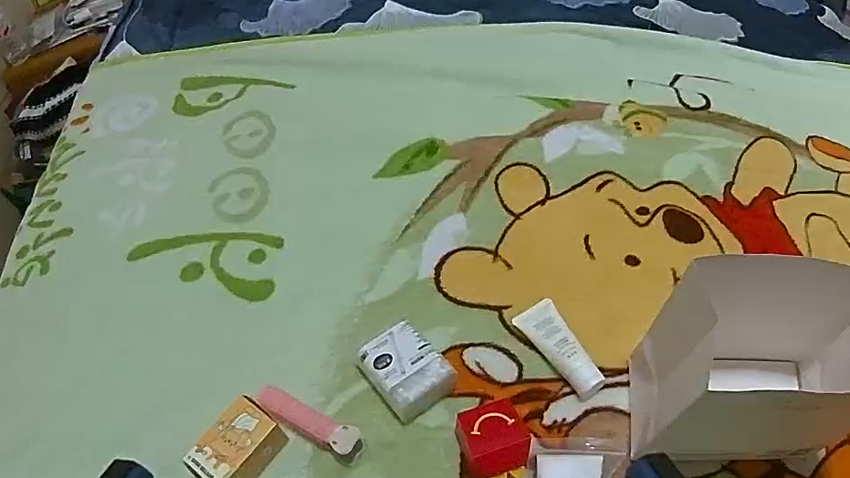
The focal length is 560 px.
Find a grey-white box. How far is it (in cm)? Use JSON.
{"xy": [404, 370], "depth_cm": 49.0}
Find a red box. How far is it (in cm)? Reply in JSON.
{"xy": [494, 439], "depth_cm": 44.3}
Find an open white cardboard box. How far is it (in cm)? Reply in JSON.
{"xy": [763, 409], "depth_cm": 32.2}
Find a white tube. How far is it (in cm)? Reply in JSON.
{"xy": [560, 347], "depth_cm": 49.9}
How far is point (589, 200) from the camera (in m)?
0.613
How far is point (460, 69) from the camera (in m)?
0.777
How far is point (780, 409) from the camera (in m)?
0.319
